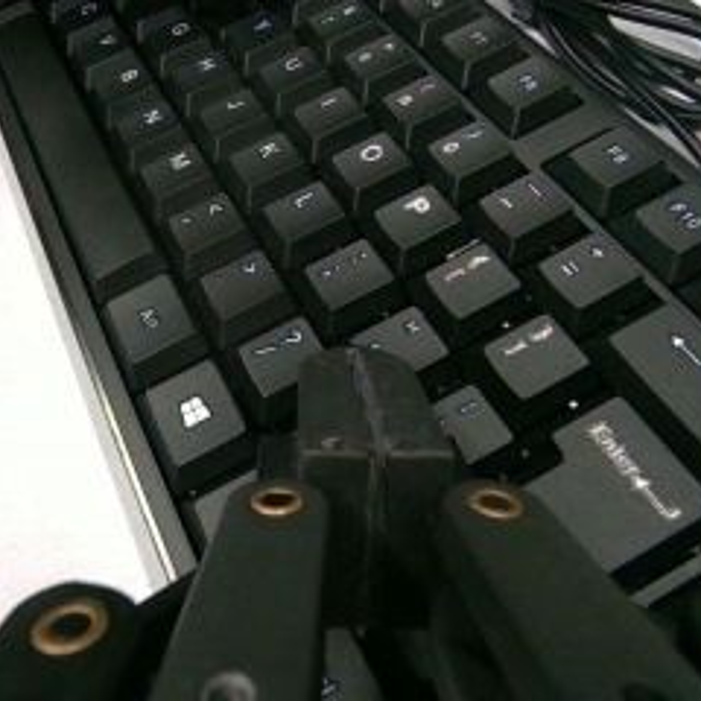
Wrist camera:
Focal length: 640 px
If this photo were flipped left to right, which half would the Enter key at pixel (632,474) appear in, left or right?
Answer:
left
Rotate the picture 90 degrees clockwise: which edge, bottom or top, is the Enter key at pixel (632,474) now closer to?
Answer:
bottom
